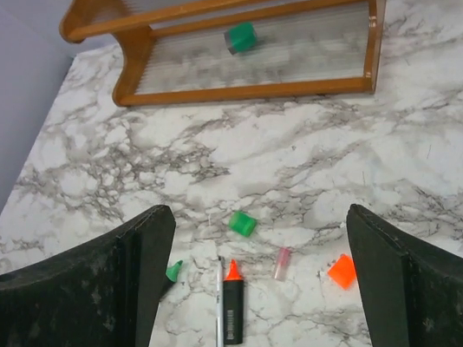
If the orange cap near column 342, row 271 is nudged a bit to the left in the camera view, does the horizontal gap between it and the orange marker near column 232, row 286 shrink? yes
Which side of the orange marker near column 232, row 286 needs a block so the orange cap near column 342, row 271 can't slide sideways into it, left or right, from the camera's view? right
